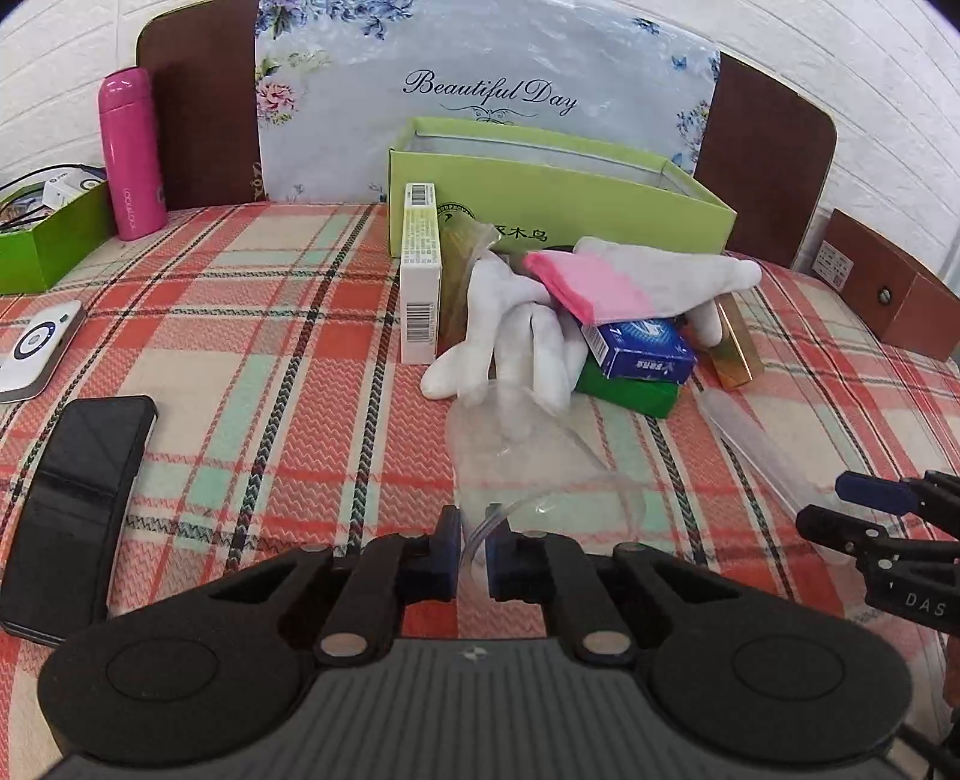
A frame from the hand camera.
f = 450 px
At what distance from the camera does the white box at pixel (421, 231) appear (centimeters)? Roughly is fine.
approximately 23 cm
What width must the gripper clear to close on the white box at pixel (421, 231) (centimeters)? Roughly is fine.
approximately 2 cm
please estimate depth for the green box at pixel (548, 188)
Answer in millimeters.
approximately 293 mm
